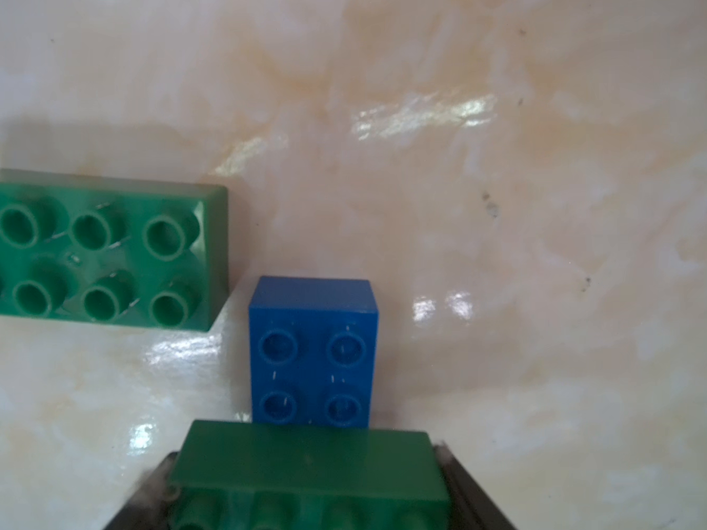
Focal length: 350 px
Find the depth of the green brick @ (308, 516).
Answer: The green brick @ (308, 516) sits about 7.7 centimeters away.
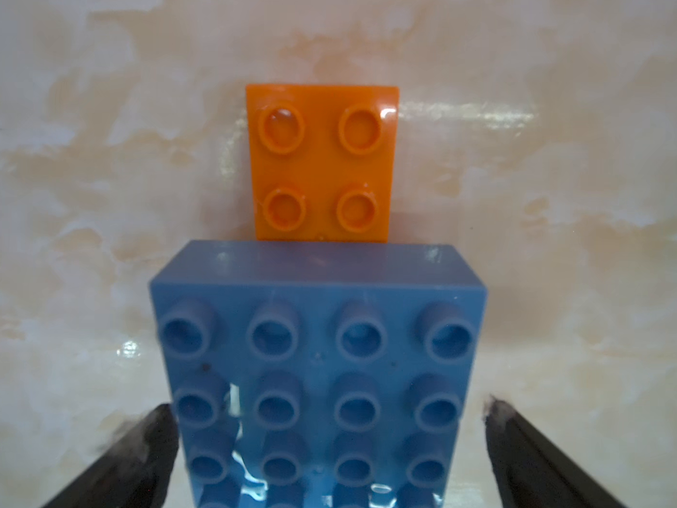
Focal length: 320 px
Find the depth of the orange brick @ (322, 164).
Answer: The orange brick @ (322, 164) sits about 7.5 centimeters away.
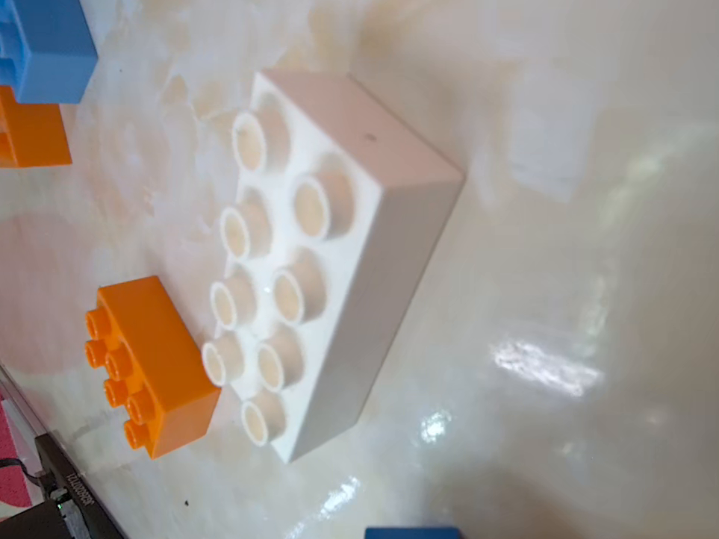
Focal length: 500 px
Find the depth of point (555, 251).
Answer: Point (555, 251) sits about 7.1 centimeters away.
